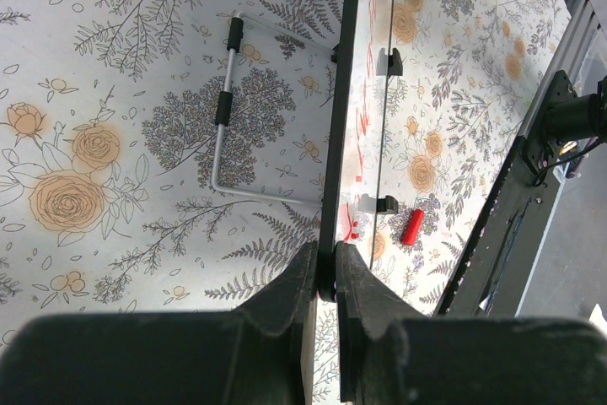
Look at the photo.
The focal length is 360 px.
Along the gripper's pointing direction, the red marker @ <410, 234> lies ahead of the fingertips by 14.4 centimeters.
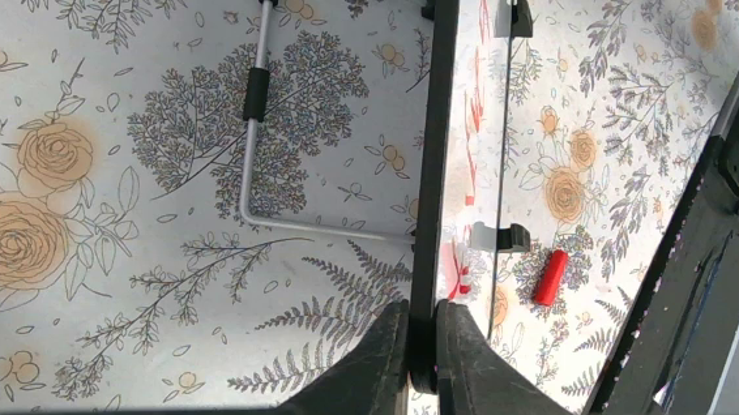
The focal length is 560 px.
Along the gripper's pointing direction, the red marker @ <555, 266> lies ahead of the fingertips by 15.9 centimeters.
